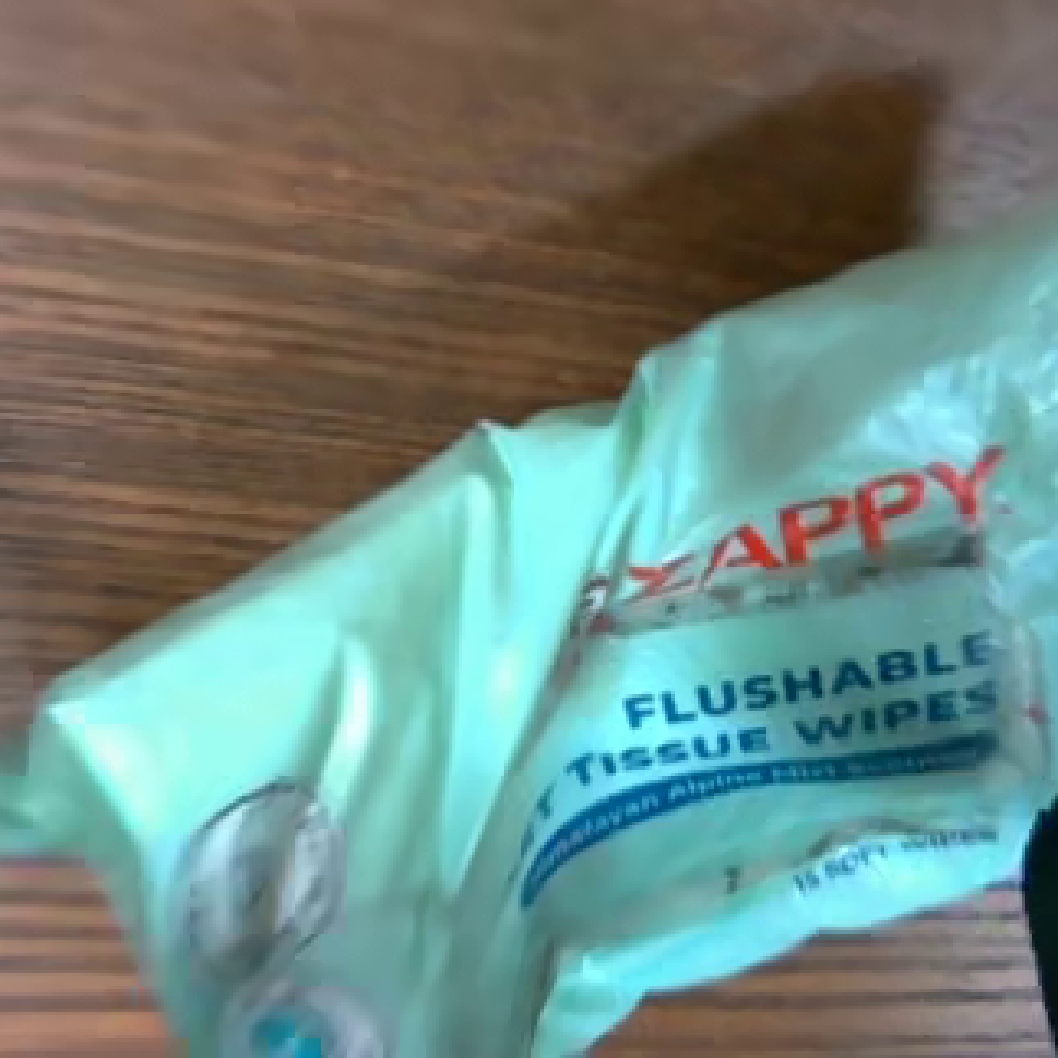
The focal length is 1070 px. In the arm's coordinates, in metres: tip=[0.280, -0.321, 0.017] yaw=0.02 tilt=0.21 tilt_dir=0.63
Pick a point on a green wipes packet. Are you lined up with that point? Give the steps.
Green wipes packet: at (653, 705)
Spot straight below the gripper: (496, 853)
Gap right in the picture ≈ 0.013 m
Gap up in the picture ≈ 0.015 m
Picture right, in the arm's axes = (cos(yaw), sin(yaw)) = (cos(0.02), sin(0.02)) = (1.000, 0.020)
Picture up, in the arm's axes = (-sin(yaw), cos(yaw)) = (-0.020, 1.000)
Move = gap right · picture right + gap up · picture up = 0.013 · (1.000, 0.020) + 0.015 · (-0.020, 1.000) = (0.013, 0.015) m
New position = tip + move = (0.280, -0.321) + (0.013, 0.015) = (0.293, -0.306) m
Distance to move = √(0.013² + 0.015²) = 0.01985 m
Lined up (within 0.02 m)? 0.01985 < 0.02, so yes
